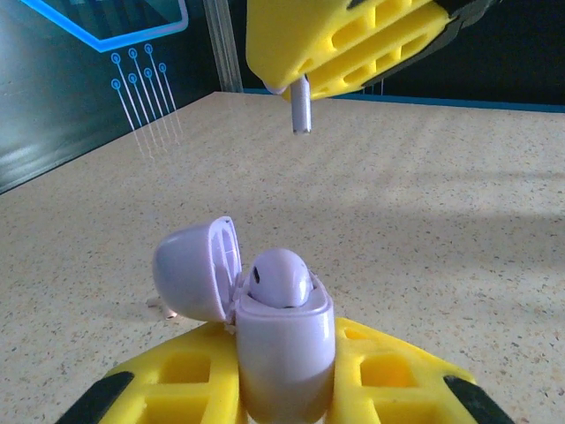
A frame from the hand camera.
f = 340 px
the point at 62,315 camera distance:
28 centimetres
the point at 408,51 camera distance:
13 centimetres
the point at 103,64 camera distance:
58 centimetres
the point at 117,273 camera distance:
32 centimetres
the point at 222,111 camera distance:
67 centimetres
